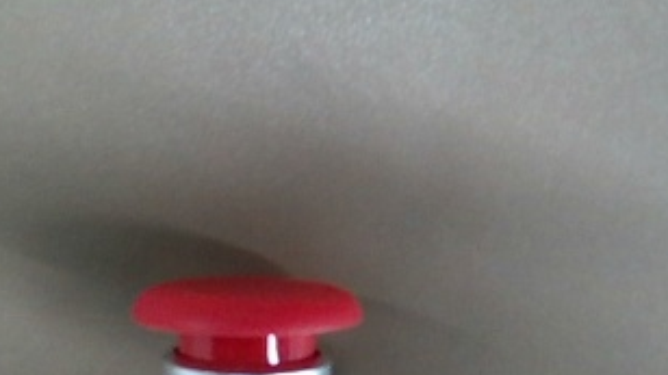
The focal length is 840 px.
Looking at this picture, how long is the red cap in cm? Digits only.
Answer:
3.4
What does the red cap measure across in cm? Digits only.
Answer:
1.6
